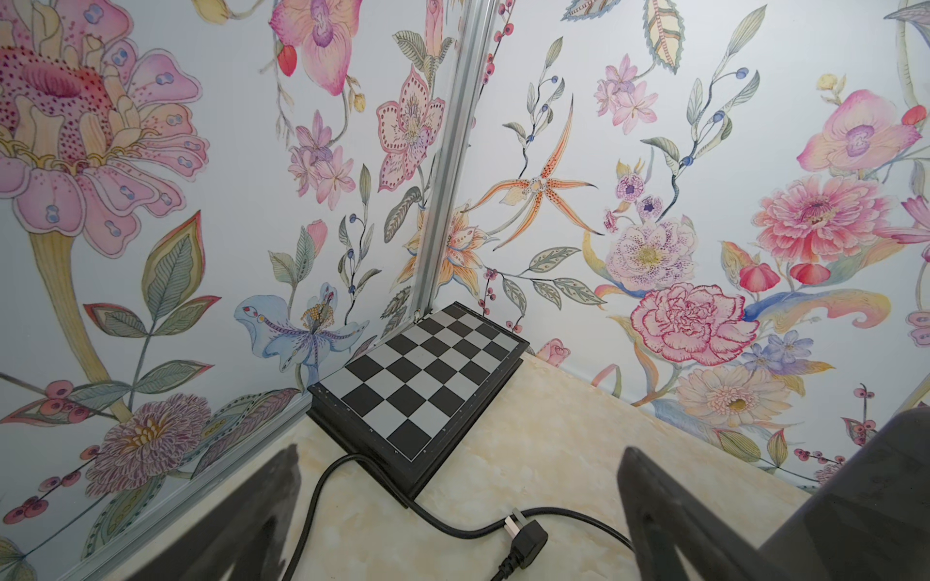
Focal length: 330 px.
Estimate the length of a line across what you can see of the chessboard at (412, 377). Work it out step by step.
True span ≈ 16.1 cm
Edge pixels: (375, 348), (472, 424)
Span in the image = √((472 − 375)² + (424 − 348)²) = 123 px
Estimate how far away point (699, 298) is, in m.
0.487
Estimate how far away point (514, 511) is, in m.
0.327
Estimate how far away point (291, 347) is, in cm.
40.8
